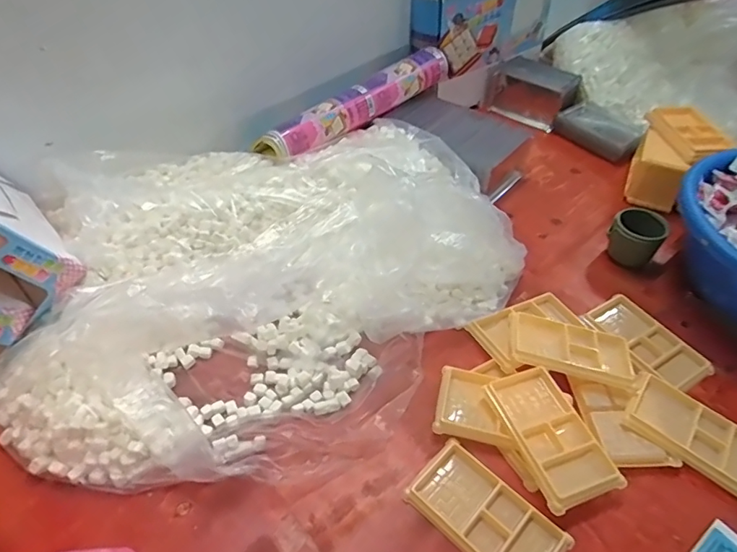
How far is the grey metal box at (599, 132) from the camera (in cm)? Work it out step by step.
Edges: (558, 113), (636, 147)
Real size ~ 15.8 cm
Size in pixels = sqrt((636 - 558)**2 + (147 - 113)**2) = 85 px
Focal length ~ 510 px
Depth = focal length * real size / size in pixels = 510 * 15.8 / 85 = 94.8 cm
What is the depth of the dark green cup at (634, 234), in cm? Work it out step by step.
Edges: (607, 233), (669, 233)
Real size ~ 8.6 cm
Size in pixels = 669 - 607 = 62 px
Depth = focal length * real size / size in pixels = 510 * 8.6 / 62 = 70.7 cm
